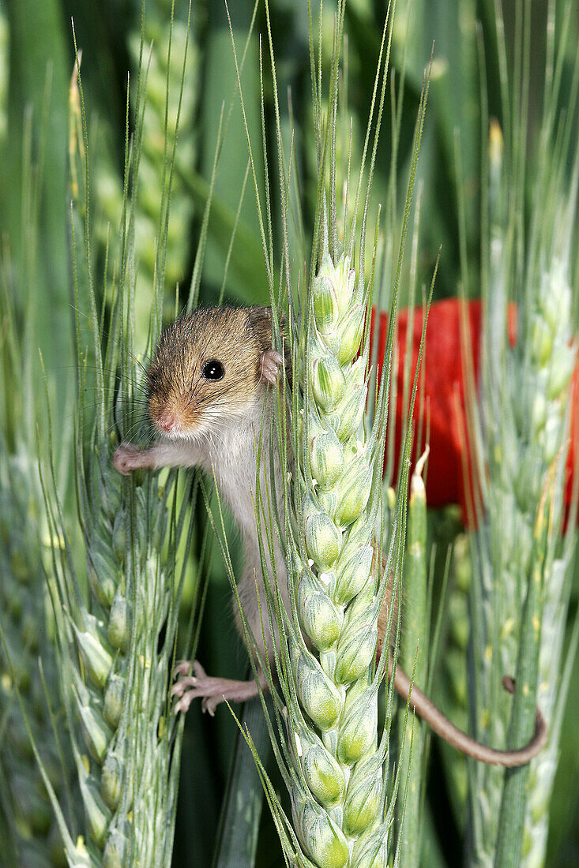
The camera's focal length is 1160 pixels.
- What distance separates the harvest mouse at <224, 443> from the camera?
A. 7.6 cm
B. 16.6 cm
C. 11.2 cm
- B.
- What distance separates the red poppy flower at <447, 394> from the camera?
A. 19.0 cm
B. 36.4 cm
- A.
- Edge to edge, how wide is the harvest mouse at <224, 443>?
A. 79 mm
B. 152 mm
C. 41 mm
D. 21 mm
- D.
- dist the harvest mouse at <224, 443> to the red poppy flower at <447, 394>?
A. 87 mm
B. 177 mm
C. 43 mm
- C.
